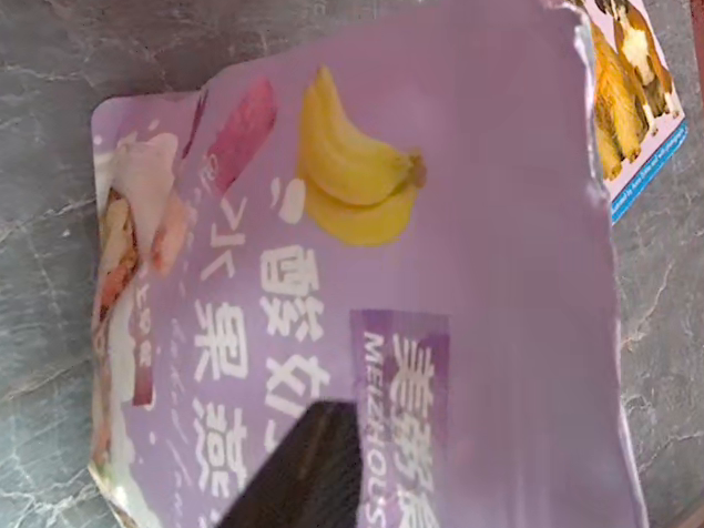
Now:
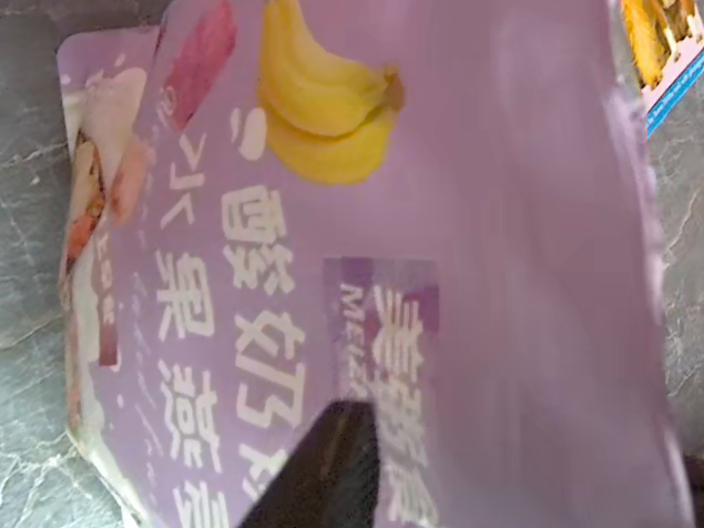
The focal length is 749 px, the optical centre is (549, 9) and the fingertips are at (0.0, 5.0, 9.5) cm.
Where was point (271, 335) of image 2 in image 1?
[299, 377]
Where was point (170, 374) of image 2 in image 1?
[203, 412]
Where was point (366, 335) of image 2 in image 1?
[384, 377]
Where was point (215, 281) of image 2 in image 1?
[251, 328]
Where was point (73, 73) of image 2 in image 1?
[106, 135]
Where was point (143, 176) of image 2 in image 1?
[184, 234]
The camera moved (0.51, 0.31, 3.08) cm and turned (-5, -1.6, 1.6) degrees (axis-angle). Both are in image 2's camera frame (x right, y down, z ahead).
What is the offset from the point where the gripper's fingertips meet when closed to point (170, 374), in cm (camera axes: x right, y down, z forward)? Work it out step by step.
Match in image 1: (203, 412)
Lens distortion: small
With the camera's turn undone = (203, 412) rotated by (5, 1.6, -1.6) degrees = (252, 336)
Disparity in x = 252 − 170 = 82 px
Pixels from centre = 252 − 549 = -297 px
Depth = (focal length × move right − pixels from centre × move ahead) / disparity = (749 × 0.51 − (-297) × 3.08) / 82 = (381.99 − (-914.76)) / 82 = 1296.75 / 82 = 15.8 cm
Right of the camera ≈ -8.0 cm
Down from the camera ≈ 7.3 cm
From the fingertips = (right, down, depth) − fingertips = (-8.0, 7.3, 15.8) − (0.0, 5.0, 9.5) = (-8.0, 2.3, 6.3) cm
Is that point where the fingertips would close? no
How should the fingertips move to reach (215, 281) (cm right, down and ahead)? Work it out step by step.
Match in image 1: (251, 328)
Lens distortion: small
With the camera's turn undone = (251, 328) rotated by (5, 1.6, -1.6) degrees = (292, 258)
Disparity in x = 292 − 215 = 77 px
Pixels from centre = 292 − 549 = -257 px
Depth = (focal length × move right − pixels from centre × move ahead) / disparity = (749 × 0.51 − (-257) × 3.08) / 77 = (381.99 − (-791.56)) / 77 = 1173.55 / 77 = 15.2 cm
Right of the camera ≈ -6.8 cm
Down from the camera ≈ 5.2 cm
From the fingertips = (right, down, depth) − fingertips = (-6.8, 5.2, 15.2) − (0.0, 5.0, 9.5) = (-6.8, 0.2, 5.7) cm
Is that point where the fingertips would close? no
